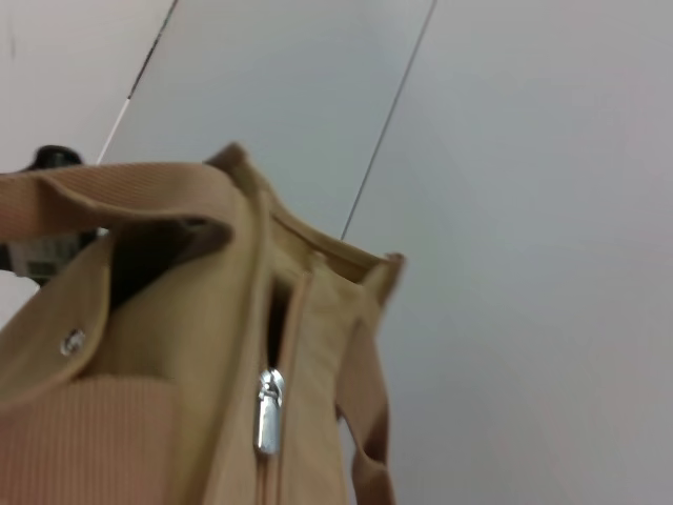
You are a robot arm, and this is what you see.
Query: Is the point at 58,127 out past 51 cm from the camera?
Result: yes
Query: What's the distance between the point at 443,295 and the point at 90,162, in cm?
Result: 49.8 cm
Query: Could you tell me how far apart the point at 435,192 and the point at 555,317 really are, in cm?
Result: 16.6 cm
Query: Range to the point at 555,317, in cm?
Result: 53.5 cm
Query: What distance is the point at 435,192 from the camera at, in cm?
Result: 61.9 cm
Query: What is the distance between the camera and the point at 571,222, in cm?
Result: 55.8 cm
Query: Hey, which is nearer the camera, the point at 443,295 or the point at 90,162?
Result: the point at 443,295
